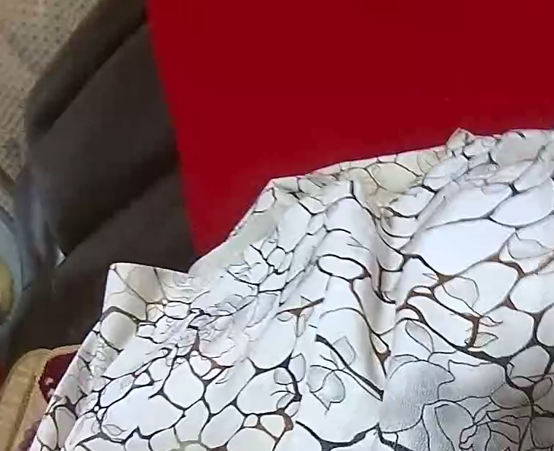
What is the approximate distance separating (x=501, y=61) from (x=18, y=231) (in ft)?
3.83

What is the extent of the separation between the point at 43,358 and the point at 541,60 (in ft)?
3.00

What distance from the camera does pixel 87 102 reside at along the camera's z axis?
0.73m

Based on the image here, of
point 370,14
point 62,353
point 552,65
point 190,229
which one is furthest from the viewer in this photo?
point 62,353

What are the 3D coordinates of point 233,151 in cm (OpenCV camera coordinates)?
(-5.2, -8.8, 51.7)

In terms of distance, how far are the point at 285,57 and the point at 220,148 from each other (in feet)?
0.42

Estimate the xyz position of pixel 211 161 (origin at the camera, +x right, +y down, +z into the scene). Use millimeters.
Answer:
(-80, -79, 536)

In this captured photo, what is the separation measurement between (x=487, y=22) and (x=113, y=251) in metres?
0.61

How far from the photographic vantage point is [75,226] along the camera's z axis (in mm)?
822

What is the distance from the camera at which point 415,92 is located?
40.0cm

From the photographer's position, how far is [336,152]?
448mm

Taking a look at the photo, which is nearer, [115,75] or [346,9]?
[346,9]

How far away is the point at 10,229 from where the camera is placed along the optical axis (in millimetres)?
1220

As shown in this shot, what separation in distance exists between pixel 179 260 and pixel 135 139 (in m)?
0.21

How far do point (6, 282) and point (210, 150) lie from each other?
2.167ft

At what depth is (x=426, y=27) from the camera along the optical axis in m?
0.39

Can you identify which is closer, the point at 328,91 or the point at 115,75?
the point at 328,91

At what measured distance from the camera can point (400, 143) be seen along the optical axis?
1.341 ft

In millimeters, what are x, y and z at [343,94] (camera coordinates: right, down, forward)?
(61, -136, 442)

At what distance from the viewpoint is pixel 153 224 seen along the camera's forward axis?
0.62 m

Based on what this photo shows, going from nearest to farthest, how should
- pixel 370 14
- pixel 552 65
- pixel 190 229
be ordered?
pixel 552 65 < pixel 370 14 < pixel 190 229

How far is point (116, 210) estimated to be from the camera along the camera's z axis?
0.72m

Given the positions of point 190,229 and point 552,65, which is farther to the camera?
point 190,229
